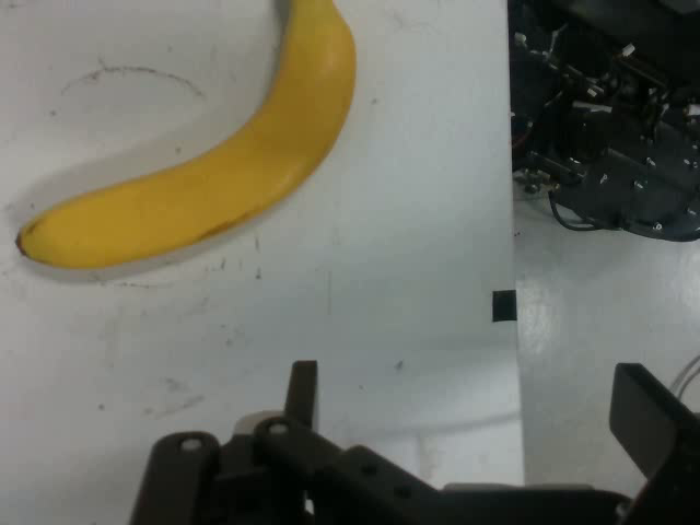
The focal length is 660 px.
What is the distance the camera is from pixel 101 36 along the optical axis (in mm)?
316

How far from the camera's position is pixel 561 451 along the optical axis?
1.31m

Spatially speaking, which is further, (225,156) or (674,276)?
(674,276)

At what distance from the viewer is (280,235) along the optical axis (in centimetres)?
34.5

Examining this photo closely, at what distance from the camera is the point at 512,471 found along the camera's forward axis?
15.49 inches

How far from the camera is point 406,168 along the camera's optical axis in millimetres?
348

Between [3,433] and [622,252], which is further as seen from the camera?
[622,252]

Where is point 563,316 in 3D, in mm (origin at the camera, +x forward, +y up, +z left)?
(1262, -105, -404)

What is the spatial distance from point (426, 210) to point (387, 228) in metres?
0.02

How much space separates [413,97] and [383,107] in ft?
0.06

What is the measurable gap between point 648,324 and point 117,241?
1.20 meters

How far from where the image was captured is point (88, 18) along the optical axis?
0.31m

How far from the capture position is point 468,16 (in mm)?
338

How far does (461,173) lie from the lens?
0.35m

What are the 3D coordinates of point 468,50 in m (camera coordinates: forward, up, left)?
(0.341, 0.108, -0.060)

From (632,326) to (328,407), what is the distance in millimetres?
1077

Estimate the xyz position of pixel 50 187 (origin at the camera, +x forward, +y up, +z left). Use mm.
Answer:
(326, 36, 146)

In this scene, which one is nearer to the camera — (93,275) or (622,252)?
(93,275)

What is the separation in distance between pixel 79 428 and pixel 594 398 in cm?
114.8

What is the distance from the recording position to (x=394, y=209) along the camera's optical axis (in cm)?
35.2

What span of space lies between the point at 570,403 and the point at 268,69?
1133 millimetres
